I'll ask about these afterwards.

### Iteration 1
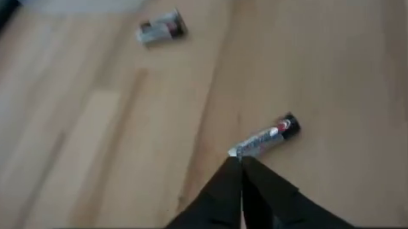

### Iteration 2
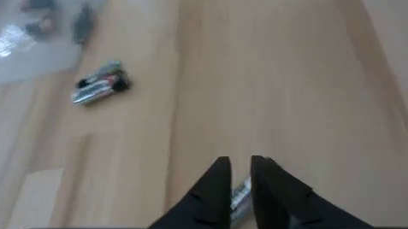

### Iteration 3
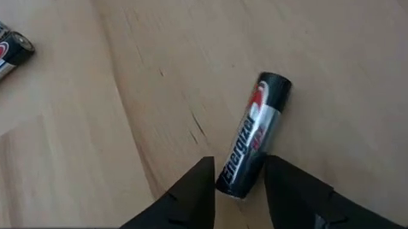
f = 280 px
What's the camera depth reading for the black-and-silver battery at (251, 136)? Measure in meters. Roughly 0.104 meters.
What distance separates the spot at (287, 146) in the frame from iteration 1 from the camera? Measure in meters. Roughly 0.184 meters.
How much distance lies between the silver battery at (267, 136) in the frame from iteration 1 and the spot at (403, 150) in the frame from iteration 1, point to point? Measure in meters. Roughly 0.079 meters.
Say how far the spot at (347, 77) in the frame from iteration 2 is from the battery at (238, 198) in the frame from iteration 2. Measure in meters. Roughly 0.096 meters.
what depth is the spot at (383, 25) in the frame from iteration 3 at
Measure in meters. Roughly 0.110 meters.
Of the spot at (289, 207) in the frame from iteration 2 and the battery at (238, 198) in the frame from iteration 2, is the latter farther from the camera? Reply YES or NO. YES.
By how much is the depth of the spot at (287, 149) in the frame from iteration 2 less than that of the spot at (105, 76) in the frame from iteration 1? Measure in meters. 0.136 meters.
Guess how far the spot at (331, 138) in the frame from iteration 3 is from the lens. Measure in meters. Roughly 0.106 meters.
